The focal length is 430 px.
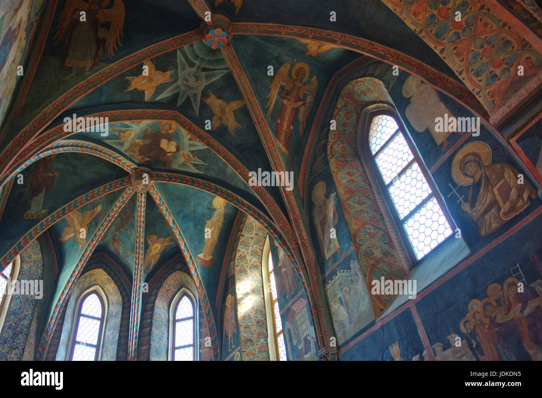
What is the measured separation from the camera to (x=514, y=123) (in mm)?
5875

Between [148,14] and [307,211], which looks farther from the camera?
[307,211]

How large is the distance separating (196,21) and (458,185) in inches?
259

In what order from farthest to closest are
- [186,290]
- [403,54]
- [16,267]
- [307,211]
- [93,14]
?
[186,290] > [16,267] > [307,211] > [93,14] > [403,54]

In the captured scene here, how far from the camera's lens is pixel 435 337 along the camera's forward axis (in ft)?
22.6

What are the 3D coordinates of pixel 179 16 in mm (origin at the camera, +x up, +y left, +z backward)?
(4042, 2042, -9539)

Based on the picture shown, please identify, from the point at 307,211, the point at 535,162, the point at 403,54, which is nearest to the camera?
the point at 535,162

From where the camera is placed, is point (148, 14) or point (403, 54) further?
point (148, 14)

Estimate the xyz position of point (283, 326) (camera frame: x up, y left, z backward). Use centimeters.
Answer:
(-347, -34, -1165)

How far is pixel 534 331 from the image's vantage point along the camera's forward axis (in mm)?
5344

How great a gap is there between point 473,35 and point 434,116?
1762 mm

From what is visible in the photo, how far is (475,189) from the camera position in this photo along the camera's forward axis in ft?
22.2

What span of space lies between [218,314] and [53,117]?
8.24 meters

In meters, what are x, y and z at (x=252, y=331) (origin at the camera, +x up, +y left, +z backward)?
(-3.95, 0.54, -12.79)

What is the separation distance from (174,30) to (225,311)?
8.82m

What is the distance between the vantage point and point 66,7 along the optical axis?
8.59 m

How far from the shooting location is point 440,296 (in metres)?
6.92

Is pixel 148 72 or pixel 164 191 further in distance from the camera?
pixel 164 191

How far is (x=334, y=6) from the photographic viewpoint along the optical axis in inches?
337

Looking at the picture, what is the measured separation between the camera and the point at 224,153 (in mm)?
11625

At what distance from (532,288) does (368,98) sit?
5907mm

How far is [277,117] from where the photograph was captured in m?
11.0

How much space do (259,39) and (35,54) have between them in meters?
4.75
